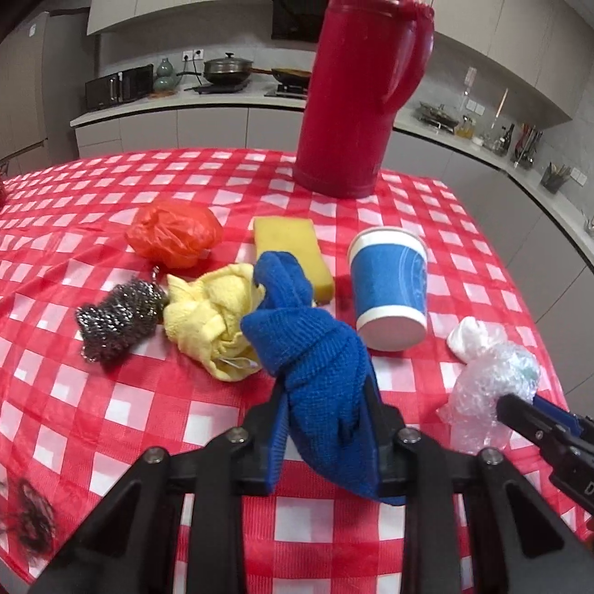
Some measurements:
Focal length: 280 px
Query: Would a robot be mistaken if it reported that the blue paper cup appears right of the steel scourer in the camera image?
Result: no
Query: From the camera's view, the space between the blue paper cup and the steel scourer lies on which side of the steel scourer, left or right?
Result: right
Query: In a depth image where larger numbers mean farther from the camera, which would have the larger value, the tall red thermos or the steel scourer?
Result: the tall red thermos
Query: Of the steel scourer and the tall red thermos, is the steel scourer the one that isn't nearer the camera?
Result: no
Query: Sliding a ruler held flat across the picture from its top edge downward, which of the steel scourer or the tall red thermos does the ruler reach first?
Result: the tall red thermos
